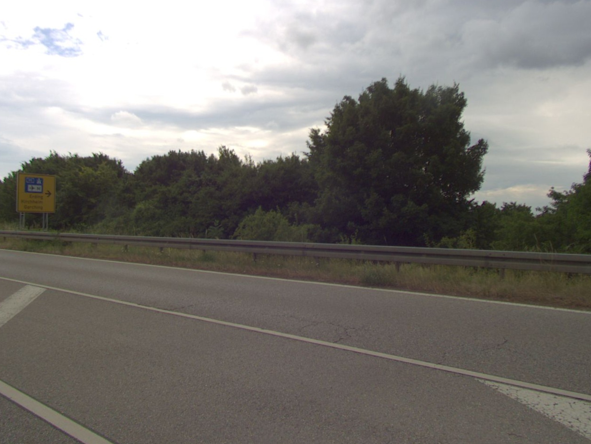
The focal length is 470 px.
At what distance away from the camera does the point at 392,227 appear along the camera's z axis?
20.2 metres

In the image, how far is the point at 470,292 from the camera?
8442 millimetres

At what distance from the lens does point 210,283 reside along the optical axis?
1004 centimetres

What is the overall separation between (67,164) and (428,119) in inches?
1123

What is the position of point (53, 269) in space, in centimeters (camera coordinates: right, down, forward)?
(-677, 130, 1254)

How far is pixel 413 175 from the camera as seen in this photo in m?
19.9

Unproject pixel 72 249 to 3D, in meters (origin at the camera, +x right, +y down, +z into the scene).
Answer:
(-8.58, 1.04, 17.29)

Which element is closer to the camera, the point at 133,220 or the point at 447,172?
the point at 447,172

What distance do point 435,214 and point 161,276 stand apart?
14.4 meters

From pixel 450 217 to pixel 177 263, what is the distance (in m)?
15.6

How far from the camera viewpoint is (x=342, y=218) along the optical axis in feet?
73.8

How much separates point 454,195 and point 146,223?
18010 millimetres

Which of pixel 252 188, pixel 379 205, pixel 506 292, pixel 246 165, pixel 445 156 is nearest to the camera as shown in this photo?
pixel 506 292

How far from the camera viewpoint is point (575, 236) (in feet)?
45.8

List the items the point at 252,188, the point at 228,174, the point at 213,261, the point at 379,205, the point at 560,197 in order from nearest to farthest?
the point at 213,261 < the point at 560,197 < the point at 379,205 < the point at 252,188 < the point at 228,174

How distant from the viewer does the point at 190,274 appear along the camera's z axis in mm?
11423

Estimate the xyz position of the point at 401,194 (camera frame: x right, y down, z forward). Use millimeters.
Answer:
(4355, -1109, 19986)

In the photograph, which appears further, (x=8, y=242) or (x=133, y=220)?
(x=133, y=220)

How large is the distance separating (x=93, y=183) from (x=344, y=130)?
22477 millimetres

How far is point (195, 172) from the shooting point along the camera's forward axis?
33259 mm

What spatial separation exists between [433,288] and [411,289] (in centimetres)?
40

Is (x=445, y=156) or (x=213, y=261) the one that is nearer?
(x=213, y=261)

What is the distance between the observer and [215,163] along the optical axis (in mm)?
31618
